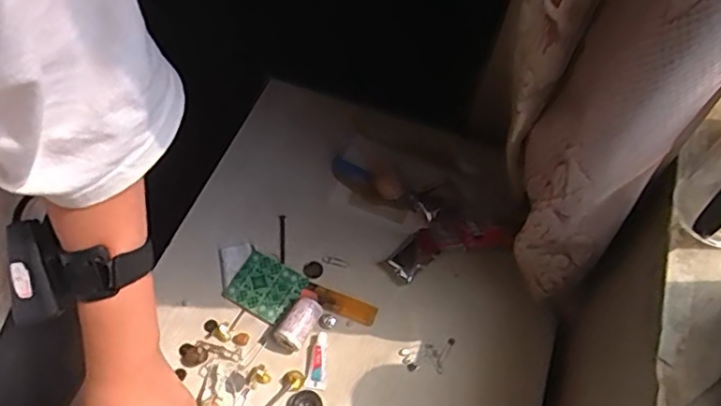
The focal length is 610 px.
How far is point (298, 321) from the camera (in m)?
0.568
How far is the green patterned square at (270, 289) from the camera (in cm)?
60.9
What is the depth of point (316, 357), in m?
0.568
